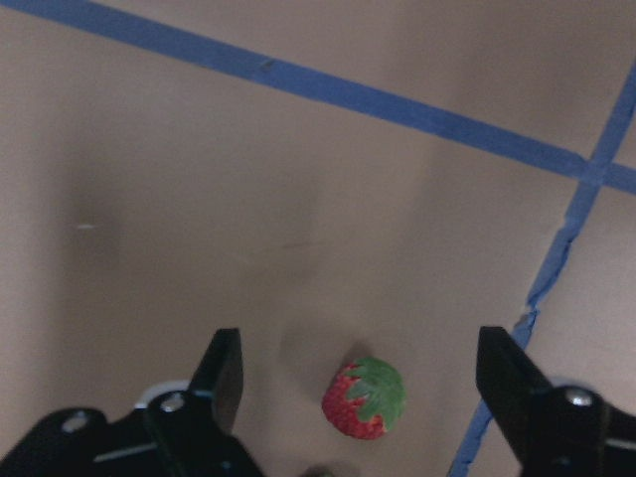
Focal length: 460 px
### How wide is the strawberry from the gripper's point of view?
1.2 inches

